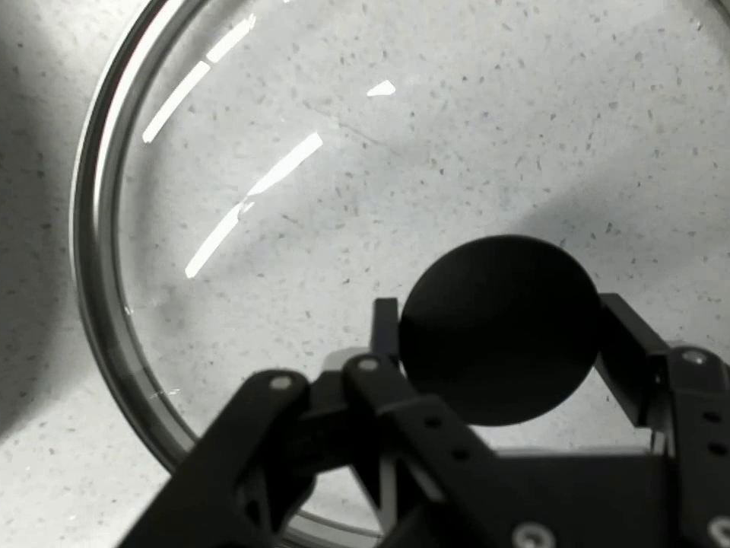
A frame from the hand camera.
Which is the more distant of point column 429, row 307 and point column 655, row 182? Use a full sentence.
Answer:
In this photo, of point column 429, row 307 and point column 655, row 182, the more distant one is point column 655, row 182.
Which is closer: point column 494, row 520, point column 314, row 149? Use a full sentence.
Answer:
Out of point column 494, row 520 and point column 314, row 149, closest to the camera is point column 494, row 520.
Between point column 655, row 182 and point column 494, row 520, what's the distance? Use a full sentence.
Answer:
A straight line from point column 655, row 182 to point column 494, row 520 would be 19.5 cm long.
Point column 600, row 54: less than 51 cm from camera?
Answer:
Yes.
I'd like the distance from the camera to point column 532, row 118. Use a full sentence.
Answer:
The camera's distance to point column 532, row 118 comes out to 21.4 cm.
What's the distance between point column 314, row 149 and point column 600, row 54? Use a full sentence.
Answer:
The Euclidean distance from point column 314, row 149 to point column 600, row 54 measures 11.4 cm.
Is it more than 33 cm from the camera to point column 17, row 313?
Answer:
No.
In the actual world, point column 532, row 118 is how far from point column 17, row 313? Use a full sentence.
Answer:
The estimated distance from point column 17, row 313 to point column 532, row 118 is 22.2 cm.
